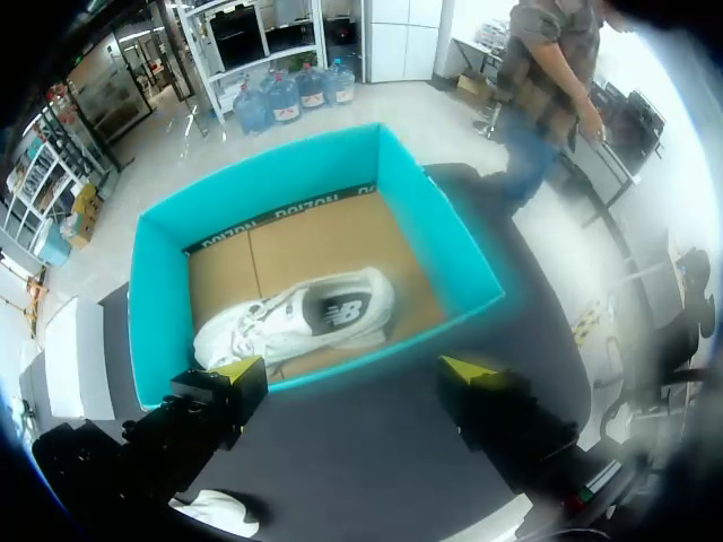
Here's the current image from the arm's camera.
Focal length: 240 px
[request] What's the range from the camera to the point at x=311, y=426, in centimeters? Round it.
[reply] 29 cm
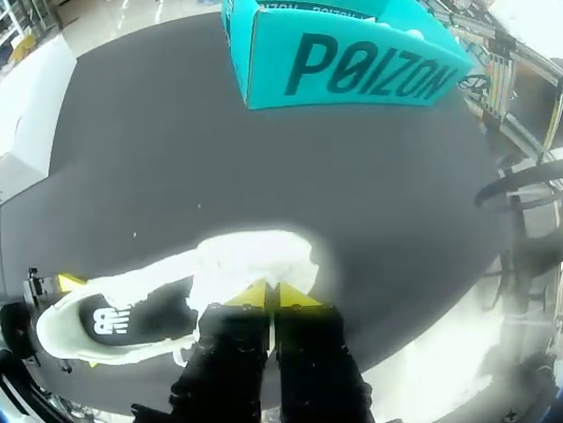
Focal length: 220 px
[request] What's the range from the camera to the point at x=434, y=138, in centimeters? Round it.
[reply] 34 cm
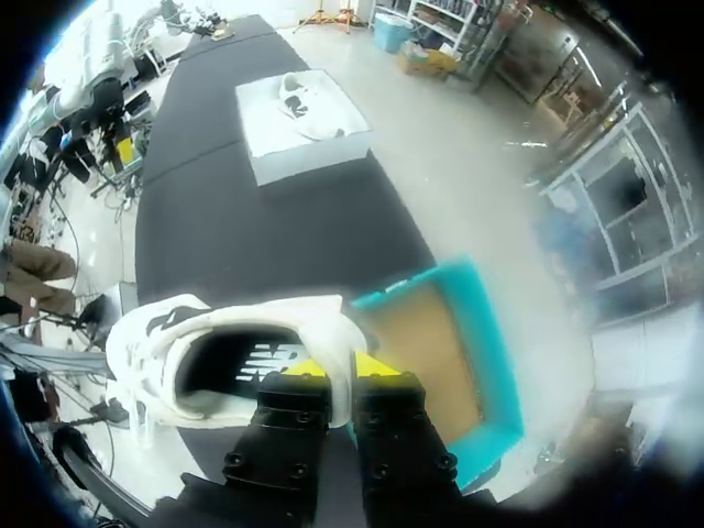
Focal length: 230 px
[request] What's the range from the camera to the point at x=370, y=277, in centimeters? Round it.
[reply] 48 cm
